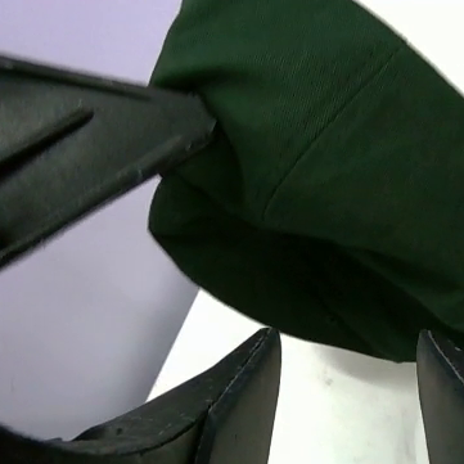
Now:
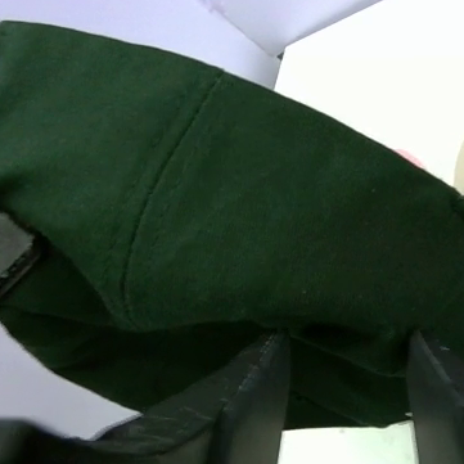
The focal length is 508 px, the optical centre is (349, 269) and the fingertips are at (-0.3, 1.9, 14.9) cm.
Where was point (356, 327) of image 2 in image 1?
[442, 280]
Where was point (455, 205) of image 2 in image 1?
out of view
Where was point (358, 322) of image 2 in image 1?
[444, 277]
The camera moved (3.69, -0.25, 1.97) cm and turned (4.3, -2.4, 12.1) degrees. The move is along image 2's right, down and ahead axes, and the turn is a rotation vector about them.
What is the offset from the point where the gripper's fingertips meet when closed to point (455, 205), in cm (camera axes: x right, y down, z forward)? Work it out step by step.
Match in image 1: out of view, so can't triangulate
Depth by eye ≈ 13.7 cm
Right of the camera = (x - centre x) × depth / focal length = (455 - 349) × 13.7 / 508 = 2.9 cm
Down from the camera = (y - centre y) × depth / focal length = (205 - 269) × 13.7 / 508 = -1.7 cm
Offset = (right, down, depth) - fingertips = (2.9, -1.7, 13.7) - (-0.3, 1.9, 14.9) = (3.2, -3.6, -1.2) cm
Between the fingers? no
